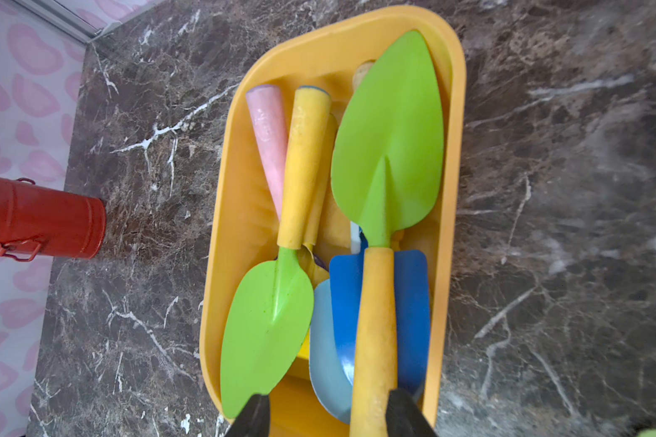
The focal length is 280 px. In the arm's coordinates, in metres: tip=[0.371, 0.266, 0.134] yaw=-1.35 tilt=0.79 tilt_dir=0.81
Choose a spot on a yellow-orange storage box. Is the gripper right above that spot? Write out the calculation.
Yellow-orange storage box: pixel (220, 216)
Going straight down, the gripper lands at: (381, 372)
Offset right in the image ≈ -0.118 m
Offset up in the image ≈ 0.092 m
Image right, in the arm's axes = (cos(yaw), sin(yaw)) = (cos(-1.35), sin(-1.35)) = (0.219, -0.976)
Image up, in the arm's axes = (-sin(yaw), cos(yaw)) = (0.976, 0.219)
Move = offset right * image right + offset up * image up = -0.118 * (0.219, -0.976) + 0.092 * (0.976, 0.219) = (0.064, 0.135) m
New position = tip + move = (0.371, 0.266) + (0.064, 0.135) = (0.435, 0.401) m
Distance to move = sqrt(0.064^2 + 0.135^2) = 0.149 m
Lined up (within 0.02 m)? 0.149 >= 0.02, so no
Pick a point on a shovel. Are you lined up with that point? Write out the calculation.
Shovel: pixel (389, 142)
Going straight down, the gripper lands at: (381, 372)
Offset right in the image ≈ 0.008 m
Offset up in the image ≈ 0.120 m
Image right, in the arm's axes = (cos(yaw), sin(yaw)) = (cos(-1.35), sin(-1.35)) = (0.219, -0.976)
Image up, in the arm's axes = (-sin(yaw), cos(yaw)) = (0.976, 0.219)
Move = offset right * image right + offset up * image up = 0.008 * (0.219, -0.976) + 0.120 * (0.976, 0.219) = (0.119, 0.018) m
New position = tip + move = (0.371, 0.266) + (0.119, 0.018) = (0.490, 0.284) m
Distance to move = sqrt(0.119^2 + 0.018^2) = 0.120 m
Lined up (within 0.02 m)? 0.120 >= 0.02, so no
